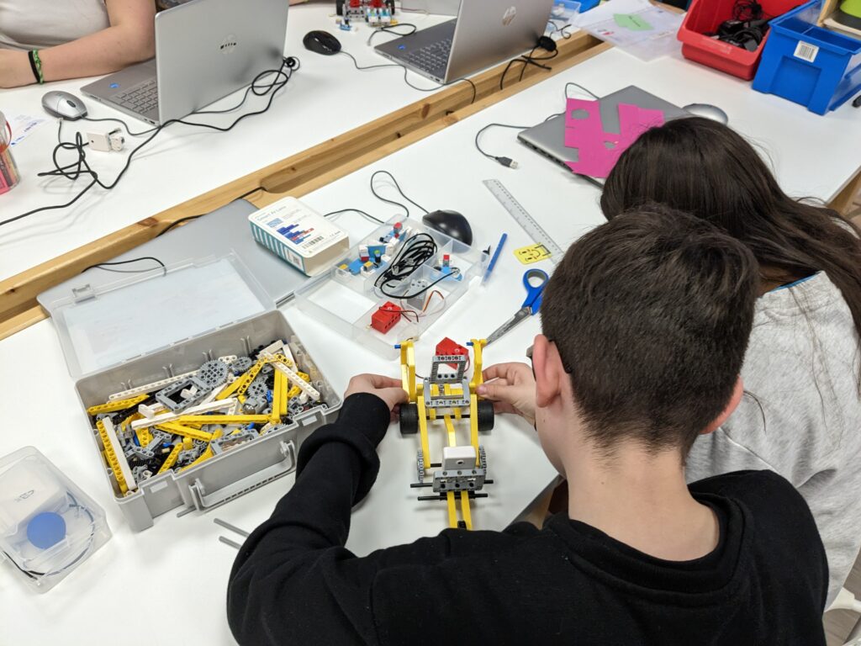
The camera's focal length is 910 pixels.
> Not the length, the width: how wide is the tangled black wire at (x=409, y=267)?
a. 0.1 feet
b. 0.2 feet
b
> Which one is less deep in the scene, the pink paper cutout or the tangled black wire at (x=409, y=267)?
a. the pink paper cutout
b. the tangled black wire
b
